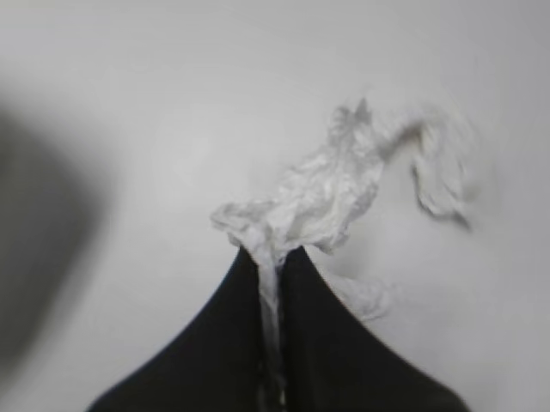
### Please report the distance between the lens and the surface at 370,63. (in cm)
25.2 cm

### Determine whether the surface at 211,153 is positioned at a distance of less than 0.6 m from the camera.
yes

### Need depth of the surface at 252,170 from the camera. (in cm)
24.0 cm

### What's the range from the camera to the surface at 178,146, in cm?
24.3 cm

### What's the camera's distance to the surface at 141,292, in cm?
22.7 cm

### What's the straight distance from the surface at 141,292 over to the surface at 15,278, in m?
0.069 m

